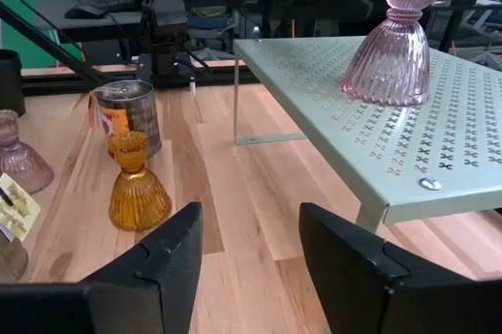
The ribbed amber bell-shaped holder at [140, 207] is at a depth of 0.330 metres.
The side of the gripper that the ribbed amber bell-shaped holder is on is the left.
